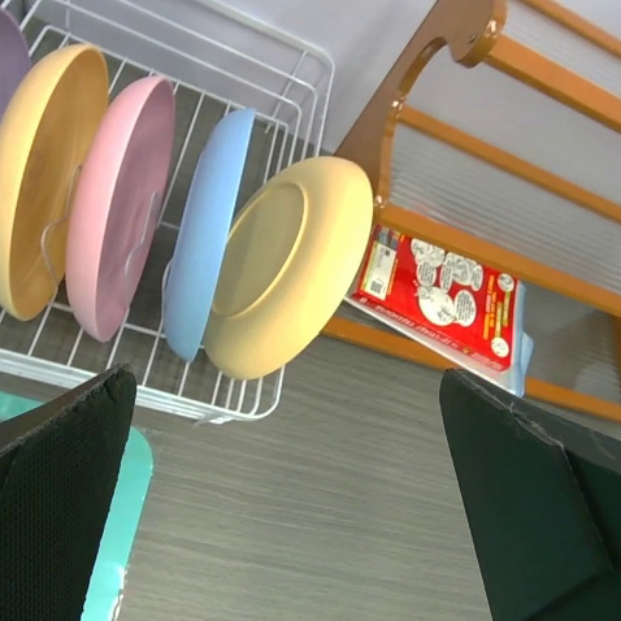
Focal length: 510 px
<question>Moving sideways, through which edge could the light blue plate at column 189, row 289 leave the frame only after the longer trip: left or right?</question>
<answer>right</answer>
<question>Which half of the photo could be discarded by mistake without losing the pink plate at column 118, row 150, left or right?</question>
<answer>right</answer>
